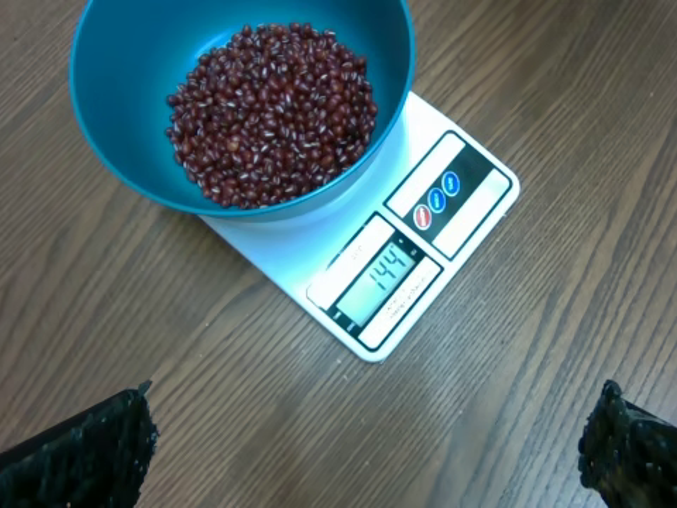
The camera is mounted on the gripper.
(1) Based on this photo, what's the distance between the bowl near (122, 71) and the spot at (508, 194)? Round it.
Solution: 24 cm
(2) depth from camera for the scale near (473, 212)
Round it.
Solution: 28 cm
(3) From where this photo was taken, how far away is the bowl near (122, 71)? Round it.
Solution: 26 cm
(4) What is the distance between the camera and the spot at (645, 157)? Round it.
Solution: 30 cm
(5) What depth would a depth sensor at the camera report for the spot at (251, 435)? Round it.
Solution: 28 cm
(6) depth from camera for the spot at (325, 100)
Round it.
Solution: 26 cm
(7) Compute the norm of the vector from the scale near (473, 212) to the spot at (645, 157). Round it.
Solution: 13 cm
(8) How far does the spot at (75, 326) lie from the point of view of this shot? Round it.
Solution: 31 cm
